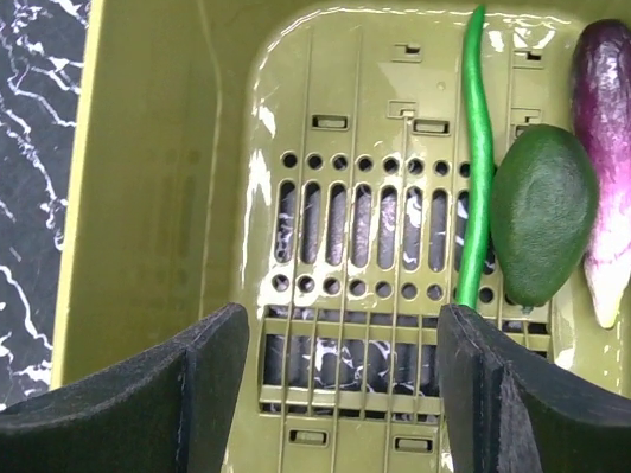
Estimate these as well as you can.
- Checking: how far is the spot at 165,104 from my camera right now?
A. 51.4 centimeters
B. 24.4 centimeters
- B
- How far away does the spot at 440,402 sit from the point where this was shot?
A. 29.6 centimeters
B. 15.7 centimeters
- A
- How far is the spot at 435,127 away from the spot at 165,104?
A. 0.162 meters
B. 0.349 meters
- A
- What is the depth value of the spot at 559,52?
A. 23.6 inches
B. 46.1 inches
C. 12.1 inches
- C
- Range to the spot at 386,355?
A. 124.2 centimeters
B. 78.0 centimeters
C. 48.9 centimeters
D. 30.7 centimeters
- D
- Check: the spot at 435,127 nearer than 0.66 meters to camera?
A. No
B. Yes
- B
